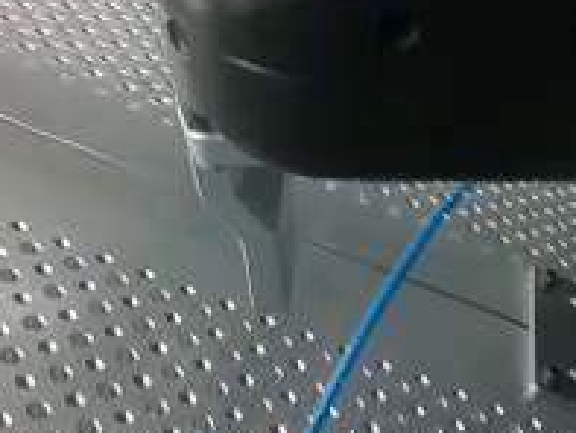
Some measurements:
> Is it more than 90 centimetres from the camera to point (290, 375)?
no
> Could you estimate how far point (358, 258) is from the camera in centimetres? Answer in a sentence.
Measured from the camera, point (358, 258) is 47.8 centimetres away.
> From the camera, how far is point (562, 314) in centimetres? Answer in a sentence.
The z-distance from the camera to point (562, 314) is 48.7 centimetres.
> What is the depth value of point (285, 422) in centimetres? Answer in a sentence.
Point (285, 422) lies at roughly 37.9 centimetres from the camera.
